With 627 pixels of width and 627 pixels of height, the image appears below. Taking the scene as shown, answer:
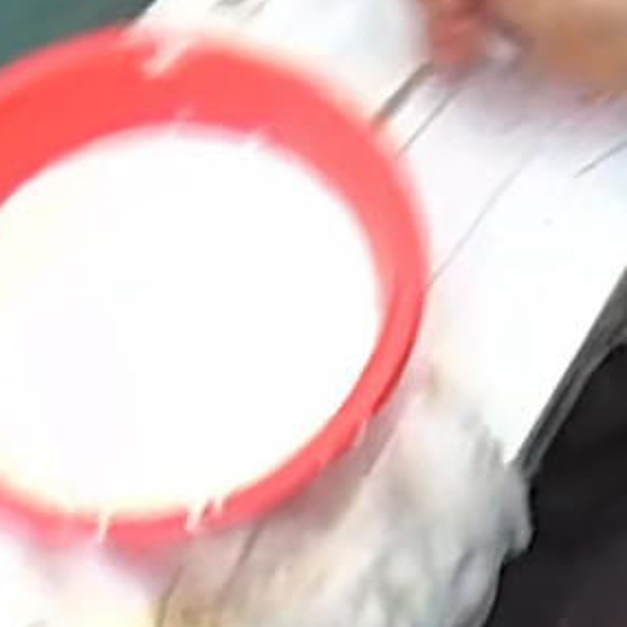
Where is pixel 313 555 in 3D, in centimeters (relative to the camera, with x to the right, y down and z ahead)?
(0.0, 8.6, 48.8)

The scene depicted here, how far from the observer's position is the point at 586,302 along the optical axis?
1.764 feet

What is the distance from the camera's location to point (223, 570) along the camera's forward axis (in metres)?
0.49

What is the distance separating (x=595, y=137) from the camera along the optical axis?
1.883 feet

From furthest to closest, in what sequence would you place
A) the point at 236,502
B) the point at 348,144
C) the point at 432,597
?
the point at 348,144, the point at 432,597, the point at 236,502

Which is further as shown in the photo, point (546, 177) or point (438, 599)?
point (546, 177)

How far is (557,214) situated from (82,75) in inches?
7.72

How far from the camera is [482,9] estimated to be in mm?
539

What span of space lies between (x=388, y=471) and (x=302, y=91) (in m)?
0.15

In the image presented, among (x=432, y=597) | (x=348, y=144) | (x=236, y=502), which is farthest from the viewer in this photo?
(x=348, y=144)

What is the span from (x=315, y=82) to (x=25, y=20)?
0.22 meters

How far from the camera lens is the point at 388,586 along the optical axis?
488 mm

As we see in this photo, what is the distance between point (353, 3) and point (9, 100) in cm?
18.2

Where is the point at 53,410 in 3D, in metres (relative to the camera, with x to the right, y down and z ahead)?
(-0.095, 0.035, 0.507)

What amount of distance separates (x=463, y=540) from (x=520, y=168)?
0.536 ft

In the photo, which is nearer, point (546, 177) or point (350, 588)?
point (350, 588)

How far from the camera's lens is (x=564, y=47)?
1.747 ft

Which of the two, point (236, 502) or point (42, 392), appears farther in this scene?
point (42, 392)

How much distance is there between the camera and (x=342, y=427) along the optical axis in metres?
0.45

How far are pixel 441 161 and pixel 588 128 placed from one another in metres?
0.06

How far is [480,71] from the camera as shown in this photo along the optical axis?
0.59 m

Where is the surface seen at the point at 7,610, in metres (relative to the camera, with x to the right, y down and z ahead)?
(-0.124, 0.121, 0.564)

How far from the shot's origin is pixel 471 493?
50.0 centimetres
